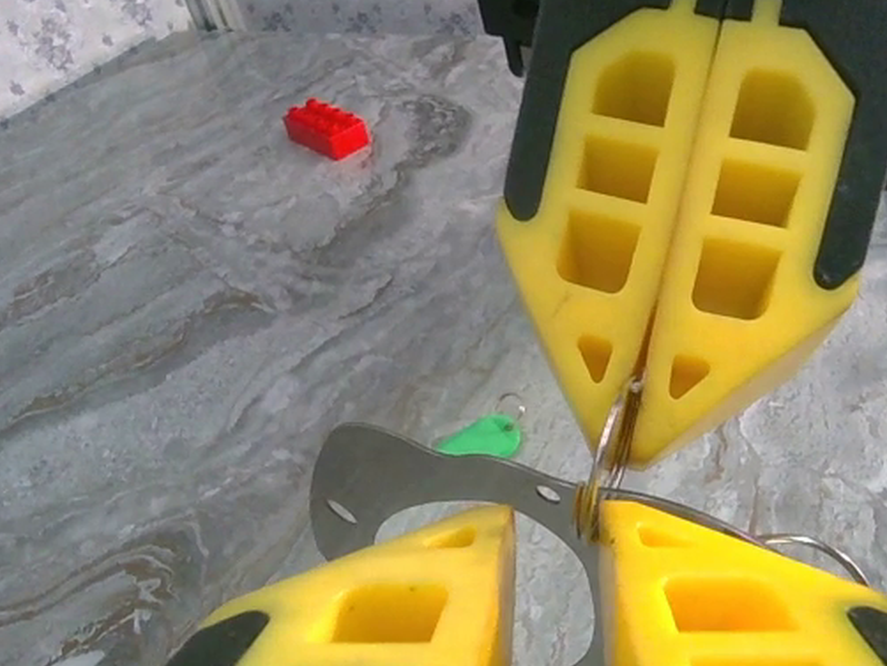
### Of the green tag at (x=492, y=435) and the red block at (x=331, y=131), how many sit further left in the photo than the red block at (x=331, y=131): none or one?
None

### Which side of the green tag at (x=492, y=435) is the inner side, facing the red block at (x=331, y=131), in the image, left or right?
Left

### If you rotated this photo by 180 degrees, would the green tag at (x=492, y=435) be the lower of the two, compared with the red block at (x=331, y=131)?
No

